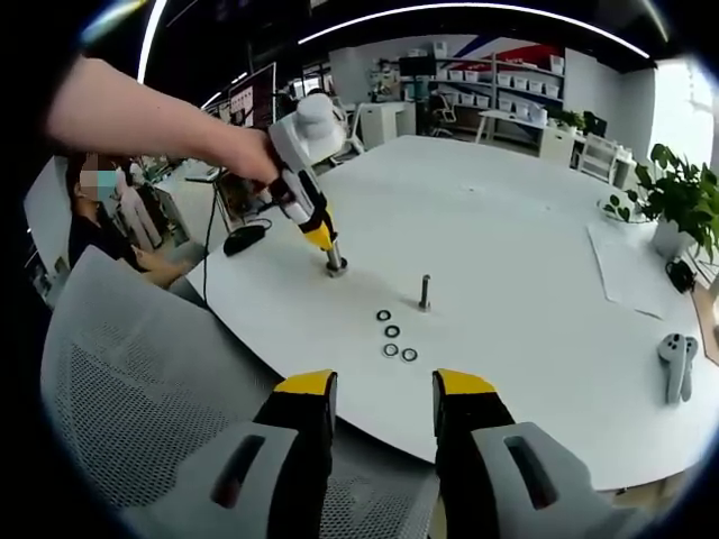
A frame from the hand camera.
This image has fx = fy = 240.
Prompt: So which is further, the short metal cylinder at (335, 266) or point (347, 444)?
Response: short metal cylinder at (335, 266)

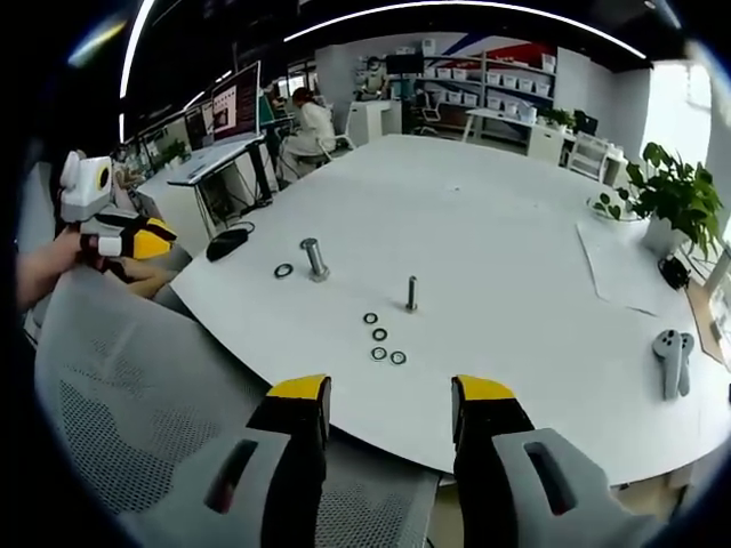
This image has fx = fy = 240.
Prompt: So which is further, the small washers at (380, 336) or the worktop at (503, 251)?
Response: worktop

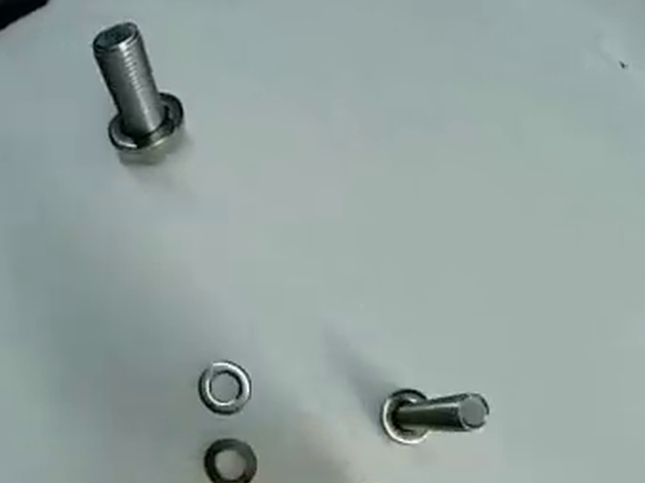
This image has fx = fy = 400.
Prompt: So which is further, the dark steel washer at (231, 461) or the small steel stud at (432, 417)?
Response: dark steel washer

